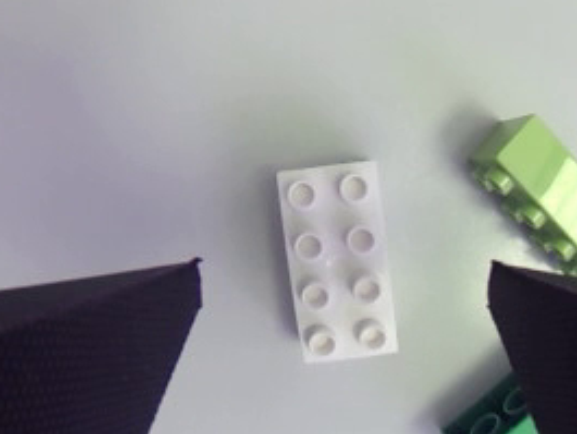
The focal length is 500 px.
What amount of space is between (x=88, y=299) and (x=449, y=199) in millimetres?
129

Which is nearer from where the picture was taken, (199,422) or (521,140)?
(521,140)

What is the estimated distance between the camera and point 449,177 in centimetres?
16.6

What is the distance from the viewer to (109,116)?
176mm

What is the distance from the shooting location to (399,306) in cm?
17.3

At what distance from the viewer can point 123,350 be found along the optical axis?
87 millimetres

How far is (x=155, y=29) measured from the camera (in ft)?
0.56

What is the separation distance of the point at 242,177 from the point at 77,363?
109 millimetres

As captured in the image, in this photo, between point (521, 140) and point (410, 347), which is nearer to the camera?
point (521, 140)

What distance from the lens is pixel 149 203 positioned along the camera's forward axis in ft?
0.58

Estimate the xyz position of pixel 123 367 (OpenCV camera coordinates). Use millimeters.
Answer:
(-31, 29, 87)

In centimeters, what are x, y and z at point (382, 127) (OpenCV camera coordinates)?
(3.2, -3.1, 16.7)

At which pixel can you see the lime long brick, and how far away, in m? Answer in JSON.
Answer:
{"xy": [558, 195], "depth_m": 0.134}

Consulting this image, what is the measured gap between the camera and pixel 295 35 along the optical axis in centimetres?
16.7

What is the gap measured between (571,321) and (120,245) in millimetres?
153

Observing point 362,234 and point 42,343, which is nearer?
point 42,343

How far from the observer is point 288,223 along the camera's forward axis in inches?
6.07

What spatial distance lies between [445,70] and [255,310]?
0.358ft
